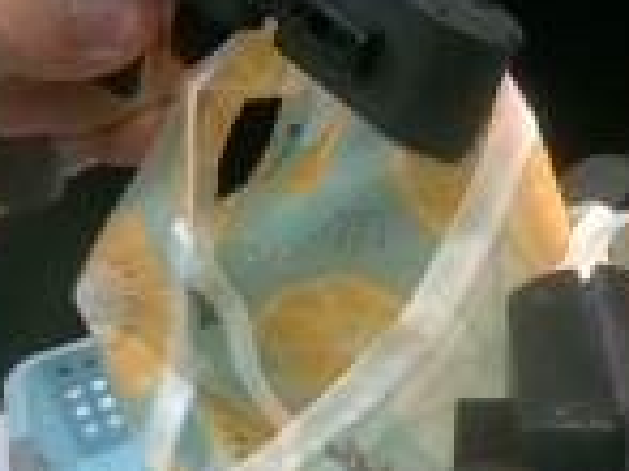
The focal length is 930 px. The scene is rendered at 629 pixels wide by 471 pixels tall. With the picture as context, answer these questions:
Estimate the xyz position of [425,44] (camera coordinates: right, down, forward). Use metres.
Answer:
(0.018, -0.029, 0.145)

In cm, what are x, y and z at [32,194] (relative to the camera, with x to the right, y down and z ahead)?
(-6.7, -0.9, 24.7)

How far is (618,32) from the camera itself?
1.49m

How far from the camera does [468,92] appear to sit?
148mm

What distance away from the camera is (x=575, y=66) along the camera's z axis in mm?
1499

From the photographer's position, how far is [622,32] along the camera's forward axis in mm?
1495

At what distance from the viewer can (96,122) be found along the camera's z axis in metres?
0.22

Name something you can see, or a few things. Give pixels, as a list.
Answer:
- bag (305, 297)

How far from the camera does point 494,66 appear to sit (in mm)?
147

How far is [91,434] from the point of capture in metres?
0.61

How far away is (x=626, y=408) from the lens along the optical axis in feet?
0.25

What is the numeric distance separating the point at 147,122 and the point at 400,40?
0.317 ft
